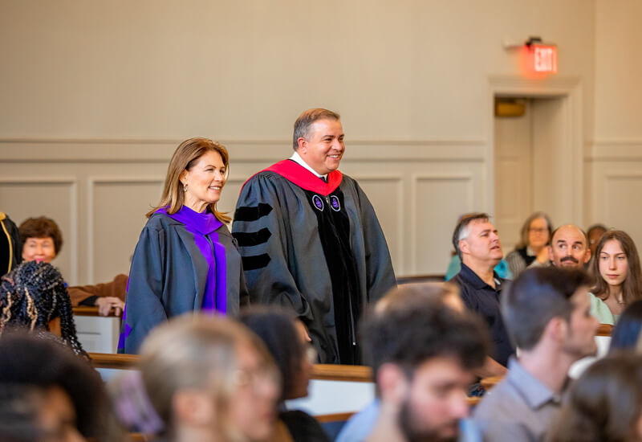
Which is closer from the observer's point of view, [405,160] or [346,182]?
[346,182]

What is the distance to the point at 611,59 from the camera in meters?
16.7

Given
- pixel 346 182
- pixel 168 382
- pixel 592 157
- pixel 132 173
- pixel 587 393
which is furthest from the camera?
pixel 592 157

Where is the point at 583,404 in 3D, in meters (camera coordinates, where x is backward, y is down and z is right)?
(-3.32, 0.37, 0.53)

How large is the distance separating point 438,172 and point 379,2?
68.7 inches

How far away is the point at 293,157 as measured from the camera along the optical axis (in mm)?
8158

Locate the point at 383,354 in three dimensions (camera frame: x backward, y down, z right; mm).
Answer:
(-3281, 268, 125)

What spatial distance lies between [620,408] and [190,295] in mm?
3377

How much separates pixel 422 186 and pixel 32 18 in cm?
448

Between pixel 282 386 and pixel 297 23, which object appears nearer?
pixel 282 386

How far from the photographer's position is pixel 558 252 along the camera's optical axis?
388 inches

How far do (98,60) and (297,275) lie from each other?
18.0ft

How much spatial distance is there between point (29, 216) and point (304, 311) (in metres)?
5.33

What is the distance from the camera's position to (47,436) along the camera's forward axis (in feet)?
8.98

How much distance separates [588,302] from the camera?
443 cm

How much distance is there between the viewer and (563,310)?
13.9 feet

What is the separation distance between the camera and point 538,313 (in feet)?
13.9

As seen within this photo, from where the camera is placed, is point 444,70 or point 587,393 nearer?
point 587,393

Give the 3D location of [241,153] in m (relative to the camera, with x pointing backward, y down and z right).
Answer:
(-13.81, -0.56, -0.67)

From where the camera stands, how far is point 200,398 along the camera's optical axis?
2766 mm

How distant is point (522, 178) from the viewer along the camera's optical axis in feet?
56.7

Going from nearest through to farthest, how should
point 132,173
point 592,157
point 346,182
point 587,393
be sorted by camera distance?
point 587,393, point 346,182, point 132,173, point 592,157

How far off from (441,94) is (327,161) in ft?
24.8
